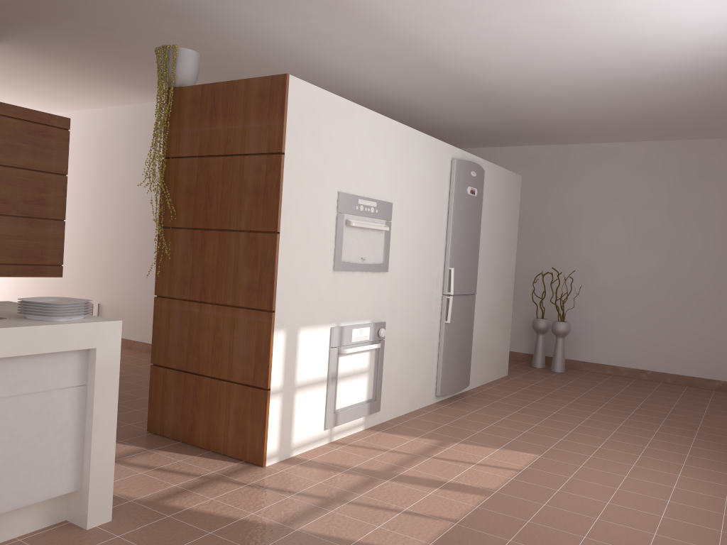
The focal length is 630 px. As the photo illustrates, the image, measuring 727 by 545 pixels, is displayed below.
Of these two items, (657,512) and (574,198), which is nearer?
(657,512)

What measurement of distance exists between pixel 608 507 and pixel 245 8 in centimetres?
329

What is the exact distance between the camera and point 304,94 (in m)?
3.28

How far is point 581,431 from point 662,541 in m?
1.70

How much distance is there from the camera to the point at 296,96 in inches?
127

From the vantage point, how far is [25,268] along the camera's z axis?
14.8 ft

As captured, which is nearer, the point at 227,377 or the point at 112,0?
the point at 227,377

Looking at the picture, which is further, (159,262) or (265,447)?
(159,262)

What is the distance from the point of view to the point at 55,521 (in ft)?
8.00

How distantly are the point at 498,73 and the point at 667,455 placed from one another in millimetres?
2818

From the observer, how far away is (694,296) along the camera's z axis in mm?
6364

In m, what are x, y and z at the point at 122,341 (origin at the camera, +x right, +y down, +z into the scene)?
(-2.48, 0.71, 6.47)

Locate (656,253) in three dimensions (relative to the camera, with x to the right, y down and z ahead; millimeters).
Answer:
(3050, -196, 6557)

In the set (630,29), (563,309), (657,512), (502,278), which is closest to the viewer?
(657,512)

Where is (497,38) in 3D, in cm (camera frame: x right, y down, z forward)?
(82, -144, 388)

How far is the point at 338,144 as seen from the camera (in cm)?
357

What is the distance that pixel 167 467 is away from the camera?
10.3 feet

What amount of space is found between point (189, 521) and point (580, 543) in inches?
62.5

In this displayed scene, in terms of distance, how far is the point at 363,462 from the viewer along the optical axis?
11.1 feet

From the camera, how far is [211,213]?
3423mm

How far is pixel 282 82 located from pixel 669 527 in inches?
108

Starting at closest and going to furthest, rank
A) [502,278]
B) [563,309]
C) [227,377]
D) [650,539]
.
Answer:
[650,539] < [227,377] < [502,278] < [563,309]

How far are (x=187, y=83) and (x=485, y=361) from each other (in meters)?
3.59
